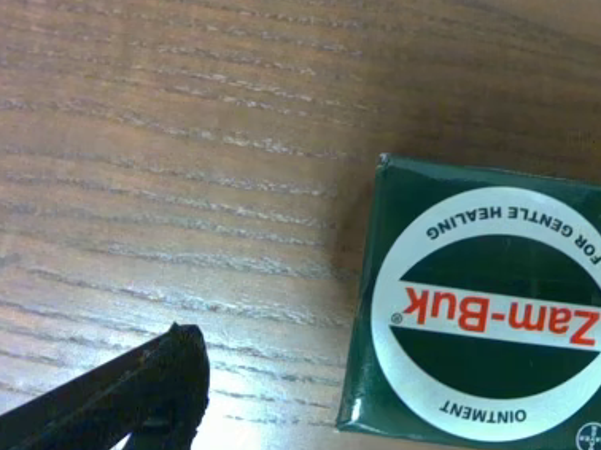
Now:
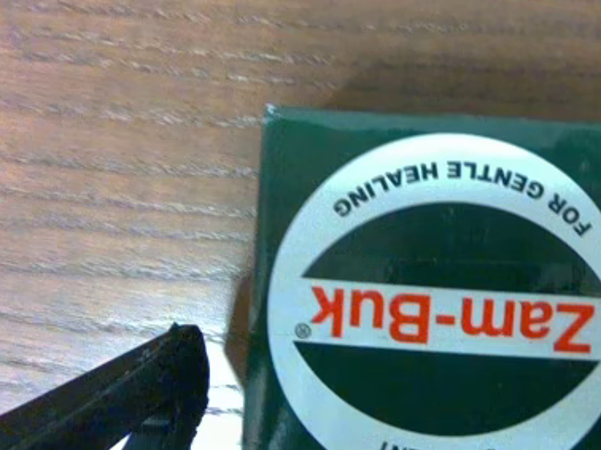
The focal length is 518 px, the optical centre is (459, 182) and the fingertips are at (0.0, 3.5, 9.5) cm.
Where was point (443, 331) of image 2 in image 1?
[495, 324]
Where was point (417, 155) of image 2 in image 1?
[488, 200]
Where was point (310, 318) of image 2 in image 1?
[403, 310]
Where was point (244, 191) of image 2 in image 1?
[331, 209]
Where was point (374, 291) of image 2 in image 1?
[450, 293]
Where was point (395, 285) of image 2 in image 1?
[465, 290]
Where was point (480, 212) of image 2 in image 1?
[528, 243]
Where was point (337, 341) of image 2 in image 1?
[421, 326]
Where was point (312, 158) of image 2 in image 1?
[413, 197]
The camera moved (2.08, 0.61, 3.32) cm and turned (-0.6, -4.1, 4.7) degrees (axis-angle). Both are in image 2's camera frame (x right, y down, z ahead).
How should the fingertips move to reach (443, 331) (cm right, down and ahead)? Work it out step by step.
Same point in image 1: (495, 324)
Lens distortion: small
Without the rotation = (495, 324) rotated by (0.6, 4.1, -4.7) degrees = (544, 314)
Disparity in x = 544 - 443 = 101 px
Pixels from centre = 544 - 459 = 85 px
Depth = (focal length * move right - pixels from centre * move ahead) / disparity = (518 * 2.08 - 85 * 3.32) / 101 = (1077.44 - 282.2) / 101 = 795.24 / 101 = 7.9 cm
Right of the camera = (x - centre x) * depth / focal length = (443 - 459) * 7.9 / 518 = -0.2 cm
Down from the camera = (y - centre y) * depth / focal length = (331 - 182) * 7.9 / 518 = 2.3 cm
Offset = (right, down, depth) - fingertips = (-0.2, 2.3, 7.9) - (0.0, 3.5, 9.5) = (-0.2, -1.2, -1.6) cm
Is that point where the fingertips would close? maybe
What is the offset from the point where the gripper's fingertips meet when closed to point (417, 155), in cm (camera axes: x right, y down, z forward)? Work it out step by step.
Same point in image 1: (488, 200)
Lens distortion: small
Without the rotation = (488, 200) rotated by (0.6, 4.1, -4.7) degrees = (527, 191)
Disparity in x = 527 - 417 = 110 px
Pixels from centre = 527 - 459 = 68 px
Depth = (focal length * move right - pixels from centre * move ahead) / disparity = (518 * 2.08 - 68 * 3.32) / 110 = (1077.44 - 225.76) / 110 = 851.68 / 110 = 7.7 cm
Right of the camera = (x - centre x) * depth / focal length = (417 - 459) * 7.7 / 518 = -0.6 cm
Down from the camera = (y - centre y) * depth / focal length = (155 - 182) * 7.7 / 518 = -0.4 cm
Offset = (right, down, depth) - fingertips = (-0.6, -0.4, 7.7) - (0.0, 3.5, 9.5) = (-0.6, -3.9, -1.8) cm
Is that point where the fingertips would close? no
